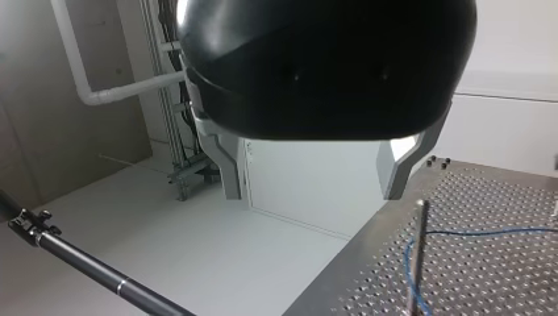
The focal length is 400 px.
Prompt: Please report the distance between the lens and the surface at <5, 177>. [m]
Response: ~2.17 metres

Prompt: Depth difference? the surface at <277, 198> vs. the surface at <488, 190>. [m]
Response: ~1.19 metres

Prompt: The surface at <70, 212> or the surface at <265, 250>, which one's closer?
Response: The surface at <265, 250>

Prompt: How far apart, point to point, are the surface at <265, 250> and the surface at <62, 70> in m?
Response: ~1.60 metres

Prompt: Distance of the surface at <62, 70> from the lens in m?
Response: ~2.30 metres

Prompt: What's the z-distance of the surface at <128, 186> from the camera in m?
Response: ~2.45 metres

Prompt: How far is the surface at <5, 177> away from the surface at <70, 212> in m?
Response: ~0.39 metres

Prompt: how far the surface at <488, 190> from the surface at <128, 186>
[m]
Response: ~2.17 metres

